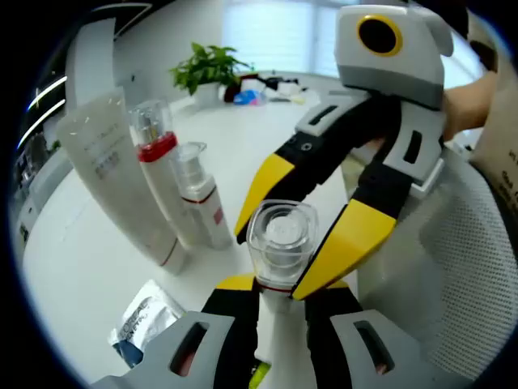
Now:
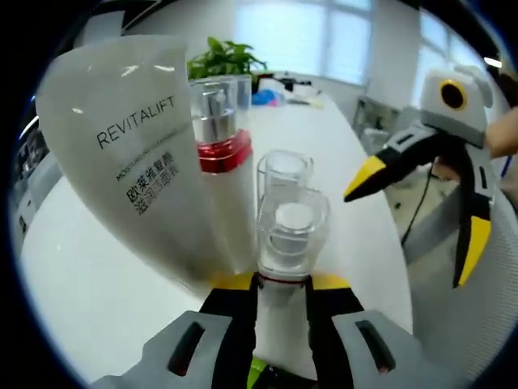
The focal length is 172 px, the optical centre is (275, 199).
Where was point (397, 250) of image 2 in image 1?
hidden
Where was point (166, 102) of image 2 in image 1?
[113, 126]
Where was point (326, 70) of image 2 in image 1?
[315, 67]
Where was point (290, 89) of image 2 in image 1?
[275, 88]
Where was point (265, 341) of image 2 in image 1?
[201, 303]
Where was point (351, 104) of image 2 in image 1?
hidden
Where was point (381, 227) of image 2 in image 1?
[333, 210]
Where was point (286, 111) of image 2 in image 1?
[268, 109]
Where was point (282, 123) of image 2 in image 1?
[257, 121]
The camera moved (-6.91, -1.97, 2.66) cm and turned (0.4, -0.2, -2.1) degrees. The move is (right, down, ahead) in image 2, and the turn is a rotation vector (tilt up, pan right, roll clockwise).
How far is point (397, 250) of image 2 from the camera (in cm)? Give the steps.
In image 1: hidden, so can't triangulate
Depth by eye ≈ 18.1 cm
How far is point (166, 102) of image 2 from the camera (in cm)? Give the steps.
In image 1: (113, 126)
Lens distortion: too large to triangulate
Depth by eye ≈ 4.0 cm
